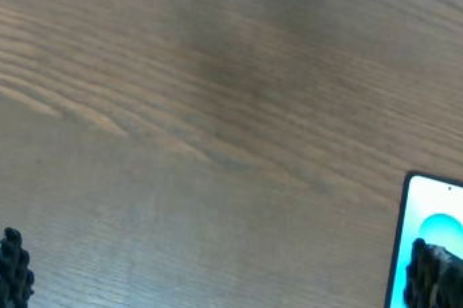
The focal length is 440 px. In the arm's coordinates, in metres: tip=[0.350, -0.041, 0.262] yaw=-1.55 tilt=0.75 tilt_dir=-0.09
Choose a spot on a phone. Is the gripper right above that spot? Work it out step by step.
Phone: at (443, 217)
Going straight down, the gripper lands at: (184, 251)
Error right in the picture ≈ 0.219 m
Error up in the picture ≈ 0.029 m
Picture right, in the arm's axes = (cos(yaw), sin(yaw)) = (cos(-1.55), sin(-1.55)) = (0.021, -1.000)
Picture up, in the arm's axes = (-sin(yaw), cos(yaw)) = (1.000, 0.021)
Move = error right × picture right + error up × picture up = 0.219 × (0.021, -1.000) + 0.029 × (1.000, 0.021) = (0.034, -0.218) m
New position = tip + move = (0.350, -0.041) + (0.034, -0.218) = (0.384, -0.259) m
Distance to move = √(0.034² + (-0.218)²) = 0.221 m
Lined up (within 0.02 m)? 0.221 ≥ 0.02, so no
